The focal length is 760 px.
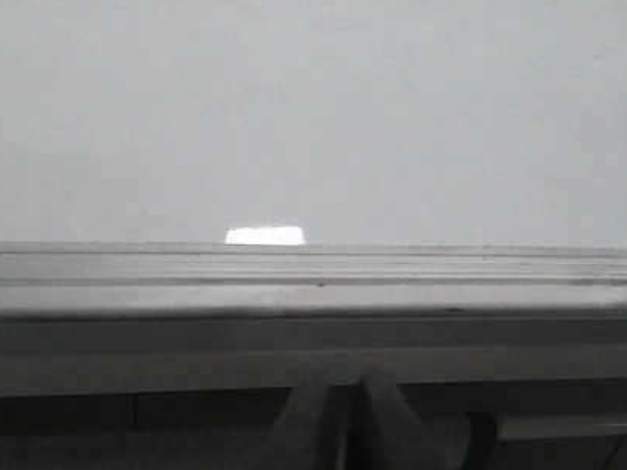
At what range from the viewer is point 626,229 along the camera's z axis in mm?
232

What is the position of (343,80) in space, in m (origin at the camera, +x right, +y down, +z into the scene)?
(0.009, -0.044, 0.215)

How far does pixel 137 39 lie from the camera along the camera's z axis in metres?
0.205

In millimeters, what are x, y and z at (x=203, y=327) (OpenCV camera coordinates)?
(-29, 25, 206)

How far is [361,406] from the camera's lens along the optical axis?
101 millimetres

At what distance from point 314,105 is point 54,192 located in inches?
2.89

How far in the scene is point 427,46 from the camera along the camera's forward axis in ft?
0.721

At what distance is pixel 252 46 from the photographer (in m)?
0.211

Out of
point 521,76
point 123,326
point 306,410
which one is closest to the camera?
point 306,410

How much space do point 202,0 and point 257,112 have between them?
34 millimetres

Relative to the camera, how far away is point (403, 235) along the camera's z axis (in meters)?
0.219

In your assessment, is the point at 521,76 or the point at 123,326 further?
the point at 521,76

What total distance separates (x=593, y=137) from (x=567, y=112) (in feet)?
0.037

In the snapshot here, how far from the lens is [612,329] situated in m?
0.234

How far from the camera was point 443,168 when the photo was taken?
22.1 centimetres

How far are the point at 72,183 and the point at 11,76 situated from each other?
0.031m

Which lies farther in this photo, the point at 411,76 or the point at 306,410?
the point at 411,76

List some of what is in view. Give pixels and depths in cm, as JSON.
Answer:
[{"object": "ledge", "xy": [348, 277], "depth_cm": 21.3}]
